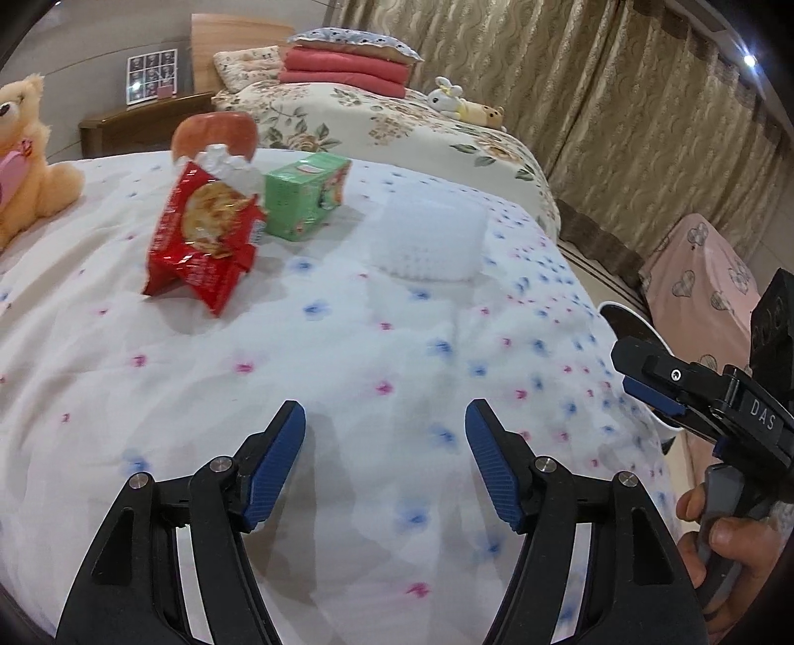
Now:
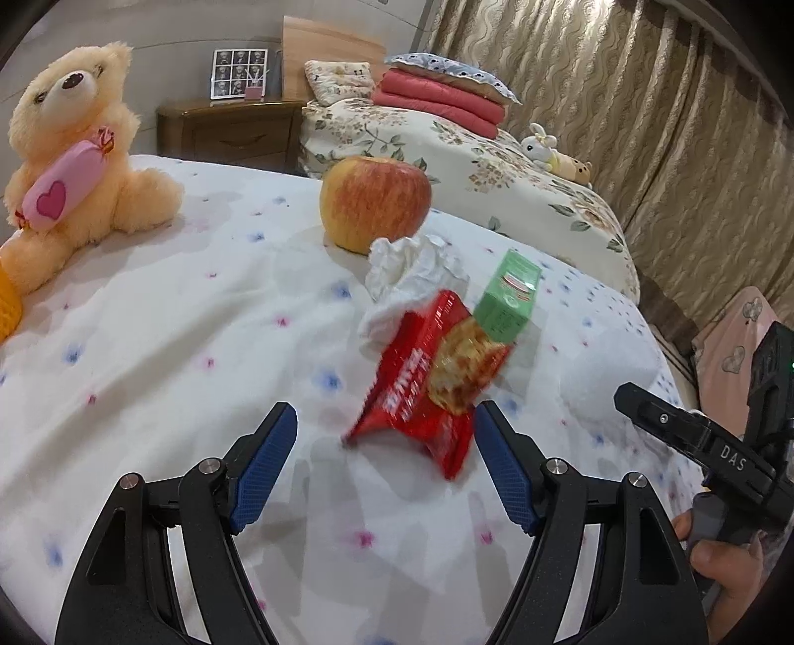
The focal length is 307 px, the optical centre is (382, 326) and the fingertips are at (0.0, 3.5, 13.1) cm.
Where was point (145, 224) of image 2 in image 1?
[57, 206]
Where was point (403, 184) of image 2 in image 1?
[218, 123]
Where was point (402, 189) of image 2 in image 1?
[217, 127]
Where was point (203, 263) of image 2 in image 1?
[91, 221]
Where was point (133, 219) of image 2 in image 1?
[49, 204]
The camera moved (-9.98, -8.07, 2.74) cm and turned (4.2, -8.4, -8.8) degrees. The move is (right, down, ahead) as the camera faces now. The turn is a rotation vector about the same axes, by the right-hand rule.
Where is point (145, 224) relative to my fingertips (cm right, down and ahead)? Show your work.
In image 1: (57, 206)
Lens distortion: too large to triangulate
Estimated depth ~ 20.2 cm
Right of the camera ~ -21.2 cm
Down from the camera ~ -9.1 cm
Offset = (right, down, depth) - fingertips = (-21.2, -9.1, 20.2) - (0.0, 3.5, 13.1) = (-21.2, -12.6, 7.1) cm
Would closing now pinch that exact spot? no
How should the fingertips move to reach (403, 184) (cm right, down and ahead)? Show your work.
In image 1: (218, 123)
Lens distortion: too large to triangulate
Estimated depth ~ 20.5 cm
Right of the camera ~ 1.5 cm
Down from the camera ~ -10.2 cm
Offset = (right, down, depth) - fingertips = (1.5, -10.2, 20.5) - (0.0, 3.5, 13.1) = (1.5, -13.7, 7.4) cm
Would closing now pinch that exact spot? no
